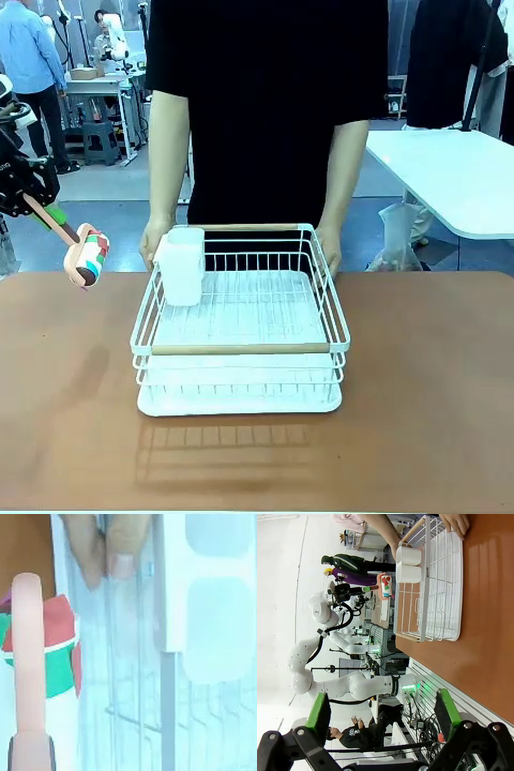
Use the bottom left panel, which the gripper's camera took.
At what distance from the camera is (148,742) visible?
0.460 meters

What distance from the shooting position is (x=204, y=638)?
323 mm

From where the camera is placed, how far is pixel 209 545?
329 millimetres

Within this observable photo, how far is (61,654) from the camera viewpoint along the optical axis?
0.182 metres

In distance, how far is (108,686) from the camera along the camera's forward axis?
1.414 ft

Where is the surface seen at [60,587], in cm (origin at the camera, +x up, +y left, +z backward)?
(4.7, 5.7, -39.9)

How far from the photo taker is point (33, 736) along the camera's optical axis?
0.151 meters

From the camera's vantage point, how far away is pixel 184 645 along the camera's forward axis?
0.291m

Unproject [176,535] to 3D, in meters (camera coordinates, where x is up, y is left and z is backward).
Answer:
(0.068, -0.032, -0.298)

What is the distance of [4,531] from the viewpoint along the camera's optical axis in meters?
0.378

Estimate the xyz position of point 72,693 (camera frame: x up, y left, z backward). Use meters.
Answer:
(-0.020, 0.022, -0.188)

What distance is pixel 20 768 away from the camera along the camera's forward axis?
0.138m
